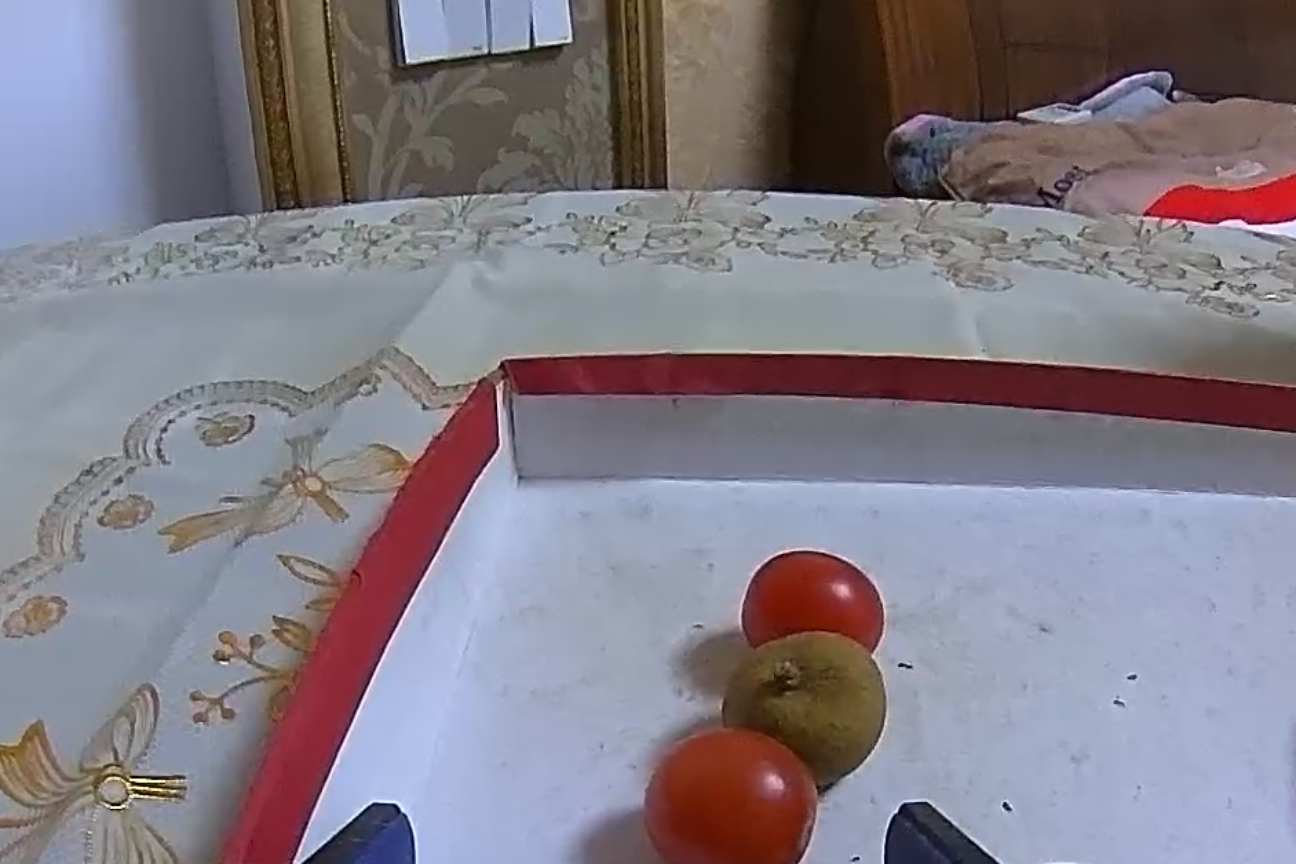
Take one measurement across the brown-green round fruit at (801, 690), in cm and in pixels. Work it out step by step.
Physical span ≈ 2.8 cm
Opposite edges: (745, 653), (877, 741)
Apparent span = √((877 − 745)² + (741 − 653)²) = 159 px
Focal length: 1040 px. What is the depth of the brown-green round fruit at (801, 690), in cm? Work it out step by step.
Depth = focal length × physical span / apparent span = 1040 × 2.8 / 159 = 18.3 cm
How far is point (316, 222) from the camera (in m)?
0.526
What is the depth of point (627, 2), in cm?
89.2
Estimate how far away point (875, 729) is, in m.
0.177
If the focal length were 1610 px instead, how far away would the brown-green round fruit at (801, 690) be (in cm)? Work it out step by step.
Depth = focal length × physical span / apparent span = 1610 × 2.8 / 159 = 28.4 cm
